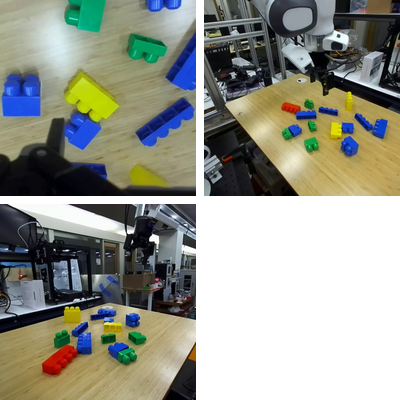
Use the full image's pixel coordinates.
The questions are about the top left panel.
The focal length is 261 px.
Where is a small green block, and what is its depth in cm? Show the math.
Location: (147, 47)
Endpoints: (128, 44), (164, 55)
Apparent size = √((164 - 128)² + (55 - 44)²) = 38 px
Actual size ≈ 6.8 cm
Depth = focal length · actual size / apparent size = 261 · 6.8 / 38 = 46.7 cm
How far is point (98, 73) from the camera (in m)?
0.505
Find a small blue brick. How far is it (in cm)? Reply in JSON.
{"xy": [83, 132], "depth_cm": 52.1}
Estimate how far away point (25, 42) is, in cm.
46.0
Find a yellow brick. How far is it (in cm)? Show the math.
Location: (91, 97)
Endpoints: (70, 81), (109, 116)
Apparent size = √((109 - 70)² + (116 - 81)²) = 52 px
Actual size ≈ 10.3 cm
Depth = focal length · actual size / apparent size = 261 · 10.3 / 52 = 51.7 cm
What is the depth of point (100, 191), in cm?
8.5
